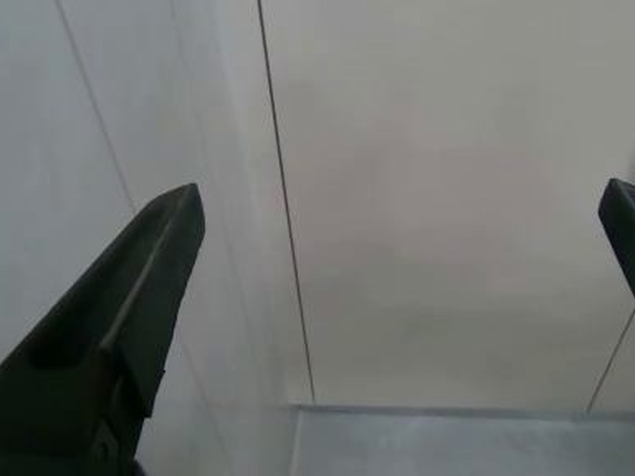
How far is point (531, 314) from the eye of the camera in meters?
0.60

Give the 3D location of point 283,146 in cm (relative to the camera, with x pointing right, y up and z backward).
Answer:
(-2.7, 7.6, -44.9)

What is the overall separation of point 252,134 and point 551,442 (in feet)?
2.25

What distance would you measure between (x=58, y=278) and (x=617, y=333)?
0.62m

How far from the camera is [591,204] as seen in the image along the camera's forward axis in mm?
479

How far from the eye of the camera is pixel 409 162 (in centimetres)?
45.3

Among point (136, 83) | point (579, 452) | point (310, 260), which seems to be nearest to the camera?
point (136, 83)

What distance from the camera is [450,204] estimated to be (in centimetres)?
48.3

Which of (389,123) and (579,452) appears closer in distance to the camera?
(389,123)

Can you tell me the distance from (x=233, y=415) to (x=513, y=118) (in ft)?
1.14

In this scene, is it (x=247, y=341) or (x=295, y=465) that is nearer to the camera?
(x=247, y=341)

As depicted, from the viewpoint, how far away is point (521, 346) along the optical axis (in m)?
0.64

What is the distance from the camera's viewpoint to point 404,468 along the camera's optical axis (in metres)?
0.81

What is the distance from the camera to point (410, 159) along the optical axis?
0.45 meters

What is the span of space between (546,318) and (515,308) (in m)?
0.05

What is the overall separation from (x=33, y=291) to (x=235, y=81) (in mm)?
258

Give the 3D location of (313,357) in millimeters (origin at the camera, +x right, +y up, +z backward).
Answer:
(-4, -147, -669)

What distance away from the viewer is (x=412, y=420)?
0.85 metres

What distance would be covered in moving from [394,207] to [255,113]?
0.15m

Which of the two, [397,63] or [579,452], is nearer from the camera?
[397,63]

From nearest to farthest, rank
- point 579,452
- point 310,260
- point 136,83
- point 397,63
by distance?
1. point 136,83
2. point 397,63
3. point 310,260
4. point 579,452

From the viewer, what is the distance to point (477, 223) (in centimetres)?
49.8

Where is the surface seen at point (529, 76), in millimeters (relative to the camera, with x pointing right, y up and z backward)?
(162, 123, -393)
